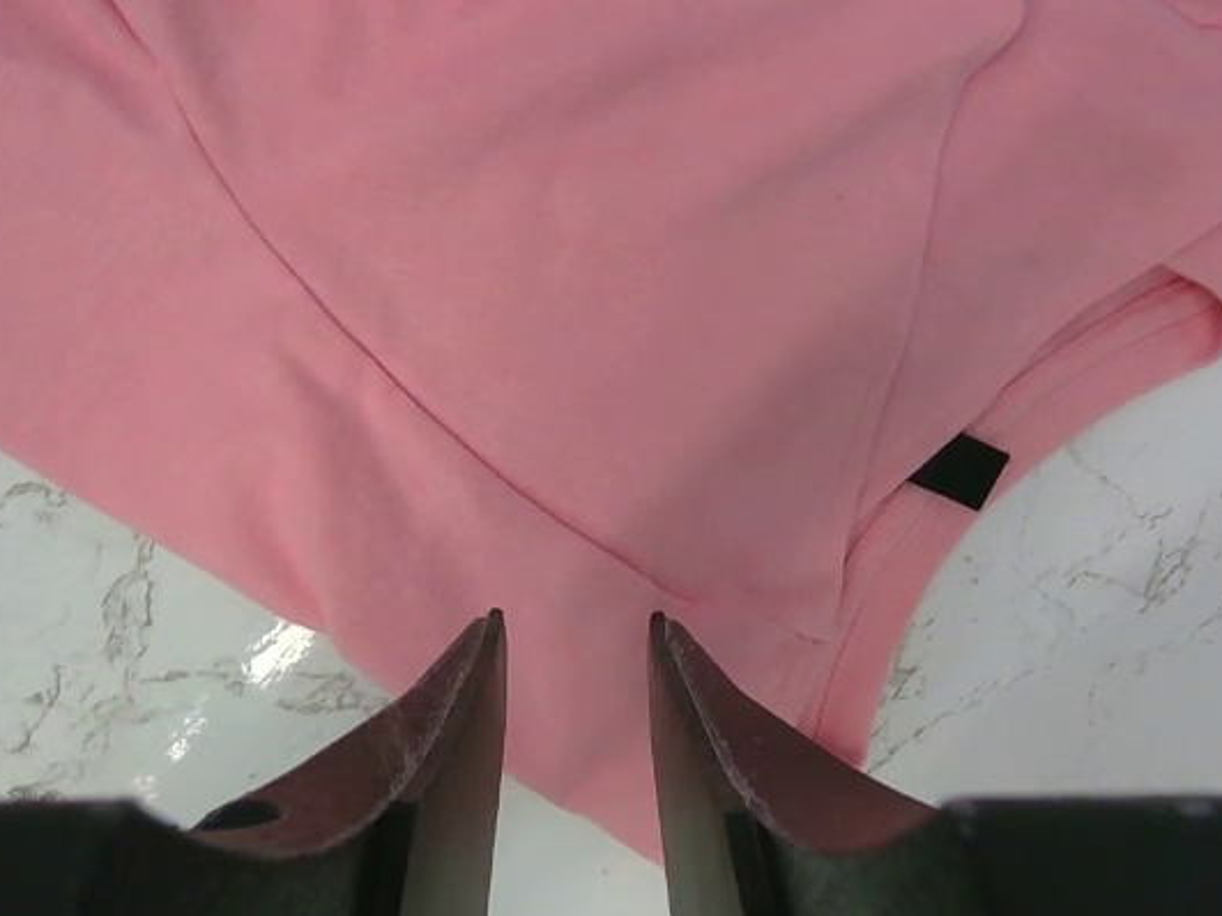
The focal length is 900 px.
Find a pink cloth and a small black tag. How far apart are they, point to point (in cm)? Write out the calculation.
Pink cloth: pixel (569, 298), depth ~ 20.3 cm
Small black tag: pixel (967, 468), depth ~ 22.0 cm
Difference in the image plane ~ 10.4 cm
Depth difference = 22.0 - 20.3 = 1.7 cm
Distance = sqrt(difference in the image plane**2 + depth difference**2) = sqrt(10.4**2 + 1.7**2) = 10.5 cm
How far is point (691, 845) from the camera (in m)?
0.093
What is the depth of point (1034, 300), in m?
0.217
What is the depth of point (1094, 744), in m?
0.252
